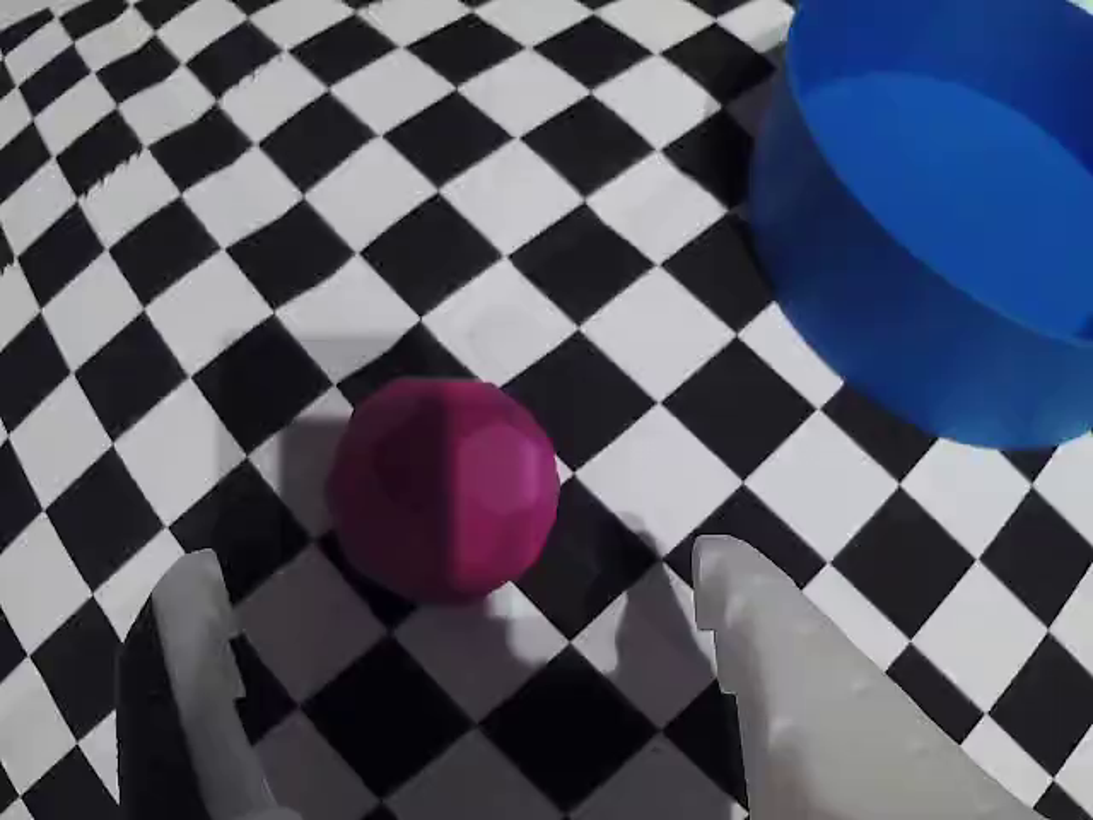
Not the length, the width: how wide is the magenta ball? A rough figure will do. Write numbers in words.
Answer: thirty-two millimetres
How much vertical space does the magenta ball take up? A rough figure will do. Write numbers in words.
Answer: thirty-two millimetres
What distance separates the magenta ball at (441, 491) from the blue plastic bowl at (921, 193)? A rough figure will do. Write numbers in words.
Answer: one hundred twenty-five millimetres
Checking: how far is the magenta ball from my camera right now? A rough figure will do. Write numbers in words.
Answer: one hundred nineteen millimetres
